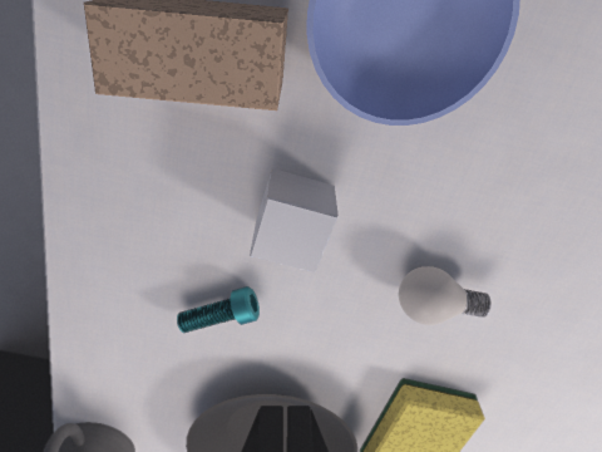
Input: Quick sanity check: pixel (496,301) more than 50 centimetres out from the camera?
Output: no
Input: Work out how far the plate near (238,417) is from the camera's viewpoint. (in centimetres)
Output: 38.9 centimetres
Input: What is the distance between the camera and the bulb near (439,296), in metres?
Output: 0.282 metres
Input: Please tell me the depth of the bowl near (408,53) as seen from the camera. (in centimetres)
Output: 23.9 centimetres
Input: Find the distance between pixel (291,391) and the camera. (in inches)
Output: 14.8 inches
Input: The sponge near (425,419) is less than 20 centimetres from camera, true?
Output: no
